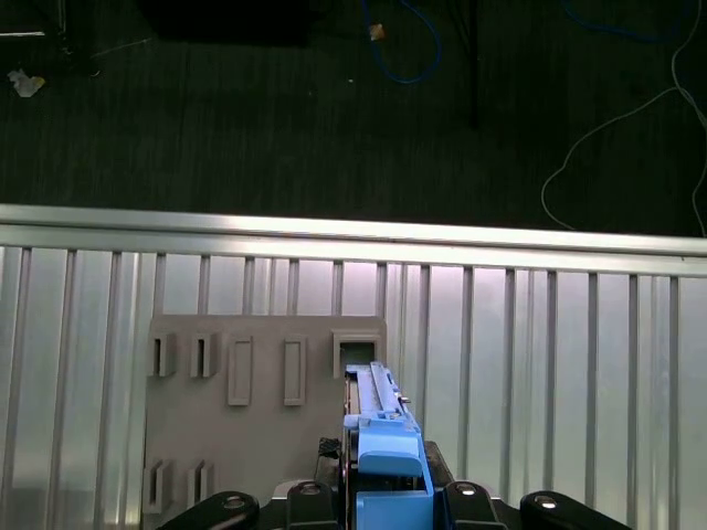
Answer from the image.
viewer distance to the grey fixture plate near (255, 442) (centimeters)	37
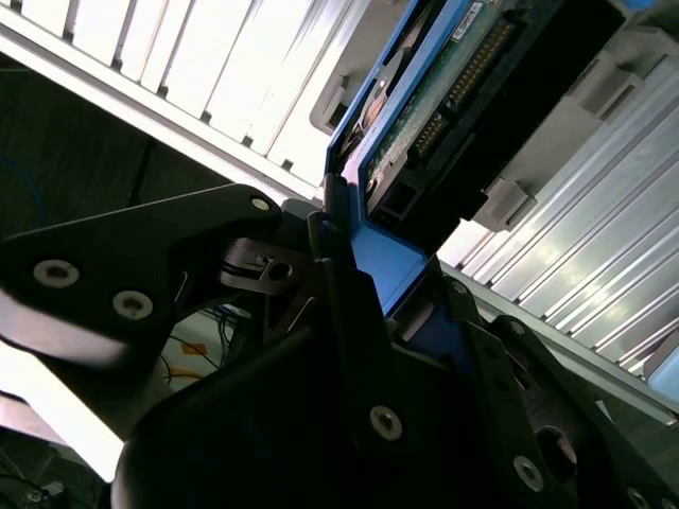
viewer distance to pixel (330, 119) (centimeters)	34
